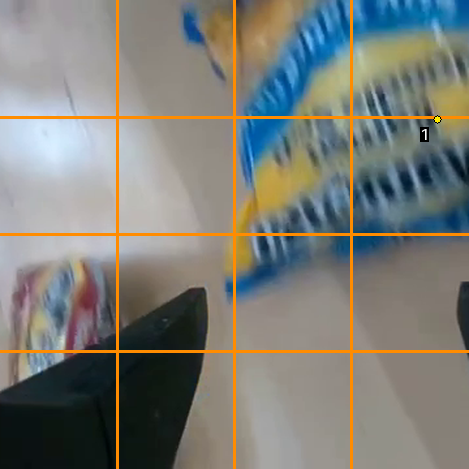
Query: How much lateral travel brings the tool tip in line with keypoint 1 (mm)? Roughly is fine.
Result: 26 millimeters to the right
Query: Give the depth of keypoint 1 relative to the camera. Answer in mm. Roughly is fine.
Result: 109 millimeters
